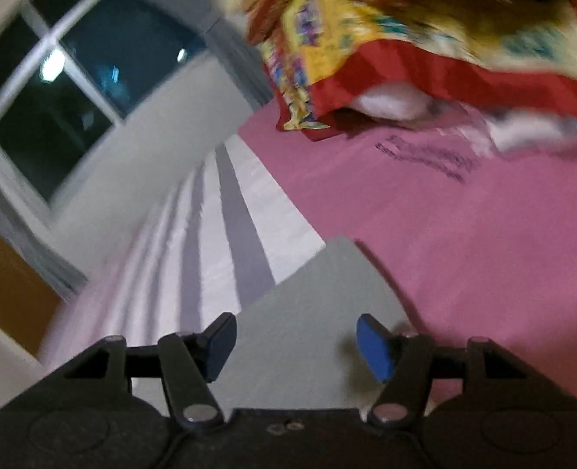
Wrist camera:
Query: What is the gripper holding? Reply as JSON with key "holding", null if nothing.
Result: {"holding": null}
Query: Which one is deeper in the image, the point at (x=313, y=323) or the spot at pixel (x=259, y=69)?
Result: That would be the spot at pixel (x=259, y=69).
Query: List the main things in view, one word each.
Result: gripper, cloth, sheet, window
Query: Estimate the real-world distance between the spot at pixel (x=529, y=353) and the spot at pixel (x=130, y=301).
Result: Best guess: 66.8 cm.
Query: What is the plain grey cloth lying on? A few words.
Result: pink and striped fabric
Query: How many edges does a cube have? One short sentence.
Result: A cube has 12 edges.
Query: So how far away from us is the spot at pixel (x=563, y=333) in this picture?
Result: Close to 12.1 cm.
